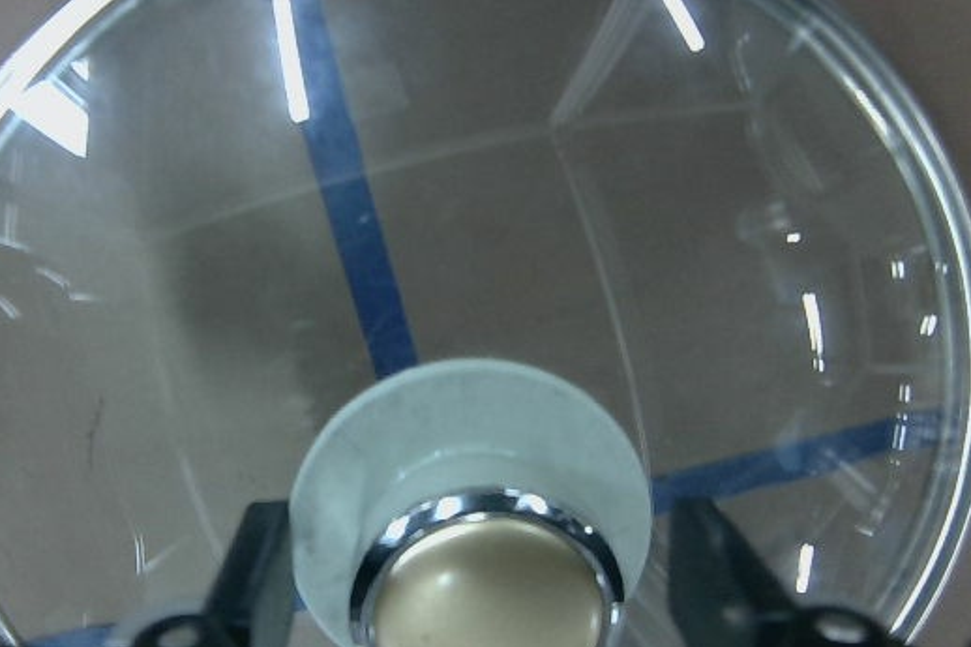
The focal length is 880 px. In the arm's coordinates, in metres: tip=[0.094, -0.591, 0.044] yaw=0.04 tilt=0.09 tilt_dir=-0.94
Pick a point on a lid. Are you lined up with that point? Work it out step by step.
Lid: at (364, 130)
Going straight down, the gripper lands at: (483, 538)
Gap right in the picture ≈ -0.020 m
Gap up in the picture ≈ 0.071 m
Picture right, in the arm's axes = (cos(yaw), sin(yaw)) = (cos(0.04), sin(0.04)) = (0.999, 0.040)
Picture up, in the arm's axes = (-sin(yaw), cos(yaw)) = (-0.040, 0.999)
Move = gap right · picture right + gap up · picture up = -0.020 · (0.999, 0.040) + 0.071 · (-0.040, 0.999) = (-0.023, 0.070) m
Goal = tip + move = (0.094, -0.591) + (-0.023, 0.070) = (0.071, -0.521) m
Length of the move = √((-0.023)² + 0.070²) = 0.074 m
Lined up (within 0.02 m)? 0.074 ≥ 0.02, so no
